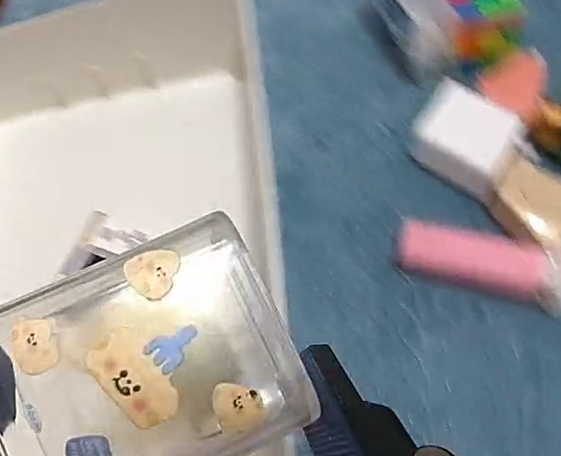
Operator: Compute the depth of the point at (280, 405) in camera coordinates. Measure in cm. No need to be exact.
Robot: The camera is 9 centimetres from the point at (280, 405).
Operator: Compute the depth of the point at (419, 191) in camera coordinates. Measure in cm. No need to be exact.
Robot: Depth: 33 centimetres.
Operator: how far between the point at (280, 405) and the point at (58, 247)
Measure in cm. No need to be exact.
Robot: Estimated: 29 centimetres.
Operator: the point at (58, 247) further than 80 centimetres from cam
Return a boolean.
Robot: False
